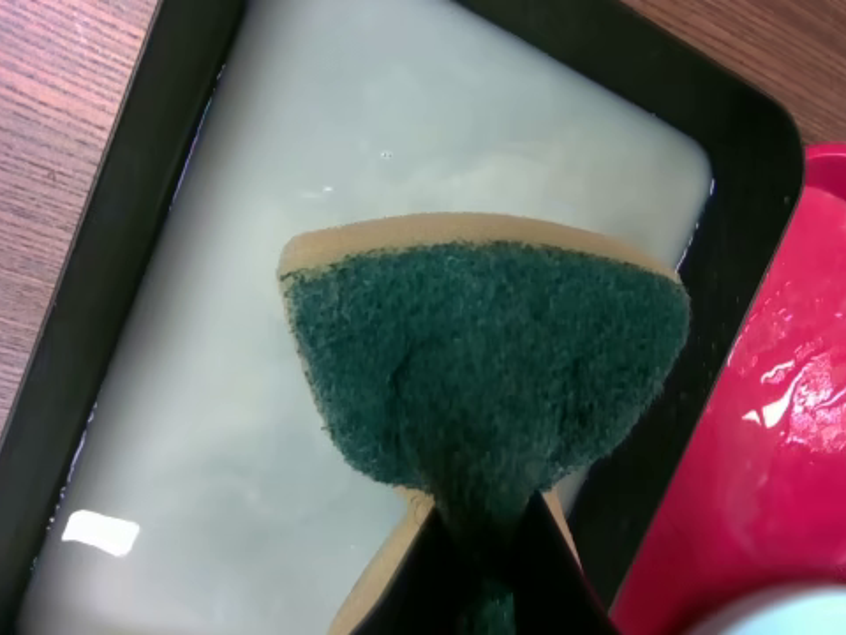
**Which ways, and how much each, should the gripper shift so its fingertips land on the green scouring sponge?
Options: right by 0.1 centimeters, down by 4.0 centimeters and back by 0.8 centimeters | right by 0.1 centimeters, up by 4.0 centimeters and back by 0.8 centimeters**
right by 0.1 centimeters, up by 4.0 centimeters and back by 0.8 centimeters

